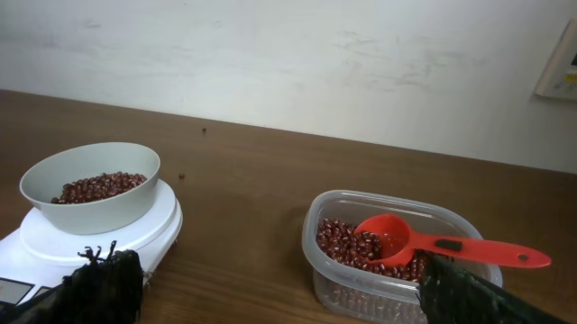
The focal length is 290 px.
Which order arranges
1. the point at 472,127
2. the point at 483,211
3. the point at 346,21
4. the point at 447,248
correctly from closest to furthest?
the point at 447,248, the point at 483,211, the point at 346,21, the point at 472,127

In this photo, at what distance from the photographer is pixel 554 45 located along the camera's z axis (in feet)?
1.525

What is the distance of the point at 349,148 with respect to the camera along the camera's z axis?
22.74 inches

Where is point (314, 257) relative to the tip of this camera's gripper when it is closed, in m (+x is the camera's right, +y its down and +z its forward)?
(0.023, 0.042, 0.139)

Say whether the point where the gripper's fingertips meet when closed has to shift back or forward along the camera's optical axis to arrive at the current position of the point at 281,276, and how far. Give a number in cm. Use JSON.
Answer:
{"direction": "forward", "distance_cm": 20.4}

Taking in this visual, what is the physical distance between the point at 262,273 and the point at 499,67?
20.26 inches

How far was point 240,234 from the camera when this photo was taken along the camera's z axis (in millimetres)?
347

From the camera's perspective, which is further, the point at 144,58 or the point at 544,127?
the point at 144,58

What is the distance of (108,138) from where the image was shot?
536mm

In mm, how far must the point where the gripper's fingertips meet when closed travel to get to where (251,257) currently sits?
236

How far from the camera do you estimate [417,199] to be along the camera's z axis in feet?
1.440

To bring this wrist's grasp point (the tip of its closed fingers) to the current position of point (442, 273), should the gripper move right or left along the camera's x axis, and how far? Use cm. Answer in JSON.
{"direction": "right", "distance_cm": 4.6}

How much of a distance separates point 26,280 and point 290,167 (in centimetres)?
34.7

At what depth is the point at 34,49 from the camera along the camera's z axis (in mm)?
663

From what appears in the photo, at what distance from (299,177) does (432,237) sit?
0.782 ft

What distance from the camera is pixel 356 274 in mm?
220

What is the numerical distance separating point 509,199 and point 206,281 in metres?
0.470

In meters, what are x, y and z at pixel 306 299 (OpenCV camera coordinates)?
(0.019, 0.131, 0.278)

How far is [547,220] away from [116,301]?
546mm

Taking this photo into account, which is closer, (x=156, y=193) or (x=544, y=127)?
(x=156, y=193)

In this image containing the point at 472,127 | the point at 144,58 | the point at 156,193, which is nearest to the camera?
the point at 156,193

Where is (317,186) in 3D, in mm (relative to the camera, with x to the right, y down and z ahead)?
(49, 39, 448)

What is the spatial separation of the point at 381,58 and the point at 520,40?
216mm

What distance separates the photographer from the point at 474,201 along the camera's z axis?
44.6 centimetres

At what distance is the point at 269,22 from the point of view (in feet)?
1.769

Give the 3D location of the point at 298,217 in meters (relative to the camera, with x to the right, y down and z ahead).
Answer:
(0.017, 0.073, 0.382)

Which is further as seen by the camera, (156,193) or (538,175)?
(538,175)
